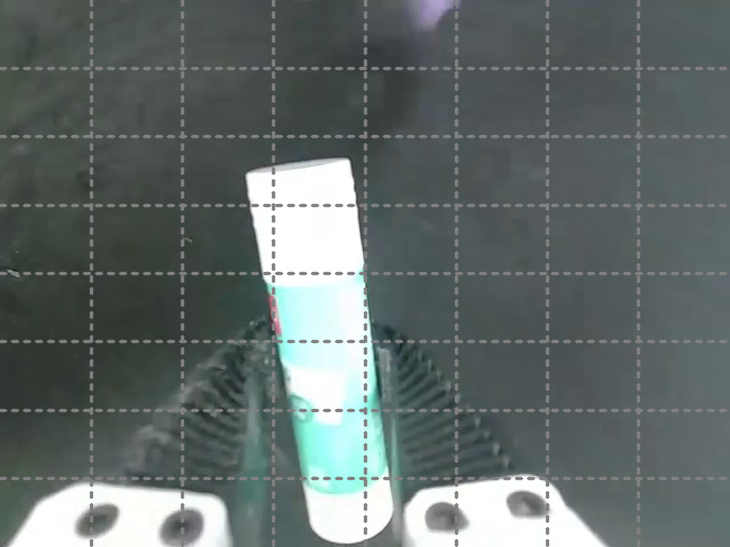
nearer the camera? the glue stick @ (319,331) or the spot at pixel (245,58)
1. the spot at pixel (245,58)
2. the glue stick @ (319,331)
2. the glue stick @ (319,331)

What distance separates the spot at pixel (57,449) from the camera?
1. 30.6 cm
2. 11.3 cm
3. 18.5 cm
3. 18.5 cm

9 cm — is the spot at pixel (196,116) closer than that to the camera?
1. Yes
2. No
2. No

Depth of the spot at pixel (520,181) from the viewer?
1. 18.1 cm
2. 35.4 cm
1. 18.1 cm

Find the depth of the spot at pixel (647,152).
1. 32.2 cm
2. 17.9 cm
2. 17.9 cm

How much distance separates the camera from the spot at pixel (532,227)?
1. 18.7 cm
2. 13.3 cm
1. 18.7 cm

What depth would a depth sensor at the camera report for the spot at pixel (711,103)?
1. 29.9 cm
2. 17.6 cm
2. 17.6 cm

